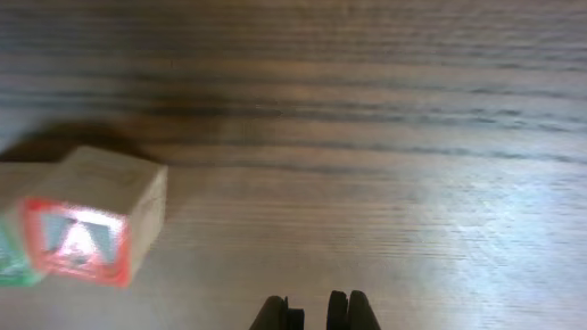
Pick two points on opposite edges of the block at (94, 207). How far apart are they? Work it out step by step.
Actual span ≈ 4.2 cm
Opposite edges: (79, 276), (107, 152)
Span in pixels = √((107 − 79)² + (276 − 152)²) = 127 px
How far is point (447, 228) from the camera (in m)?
0.14
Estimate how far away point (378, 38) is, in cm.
10.4
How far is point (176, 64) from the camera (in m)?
0.11
